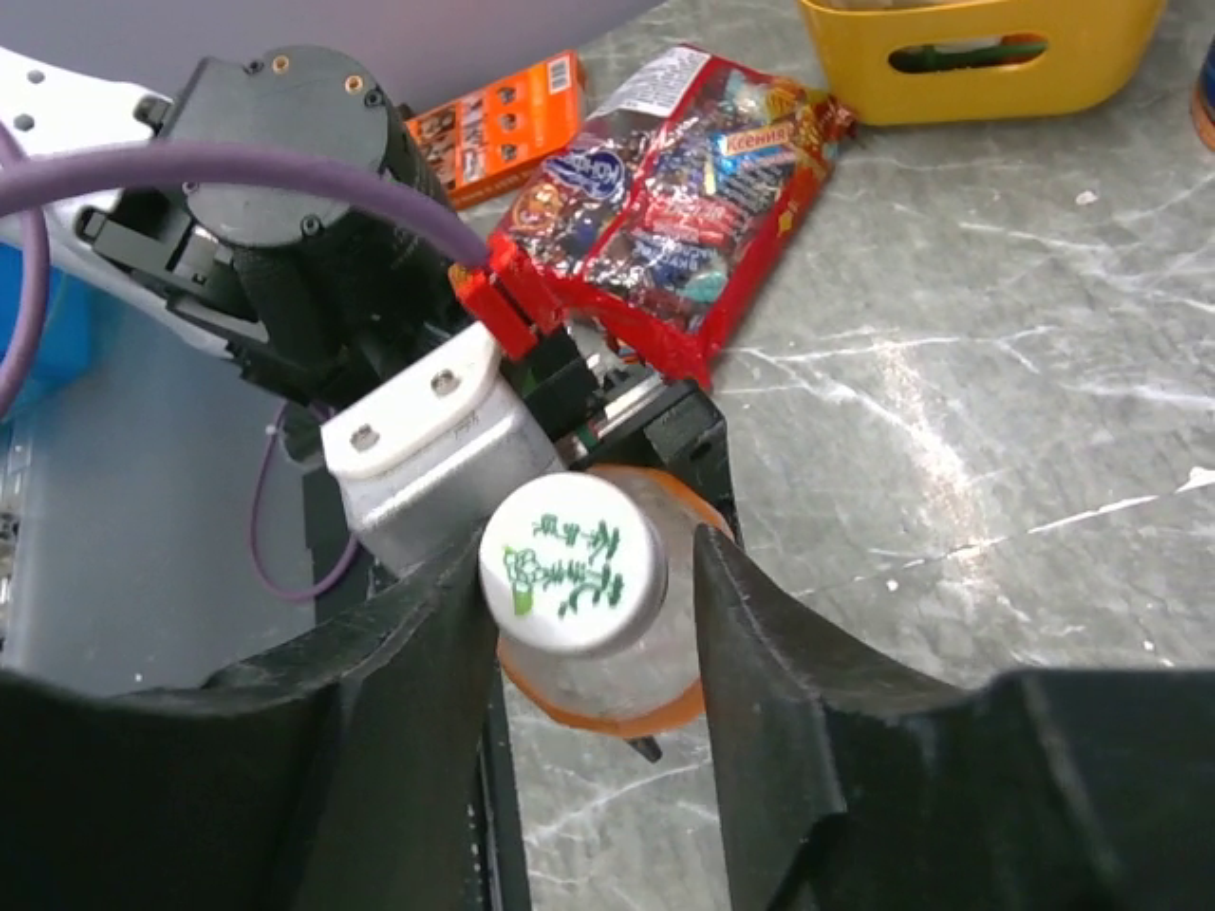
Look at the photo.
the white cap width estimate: 0.030 m
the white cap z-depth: 0.123 m
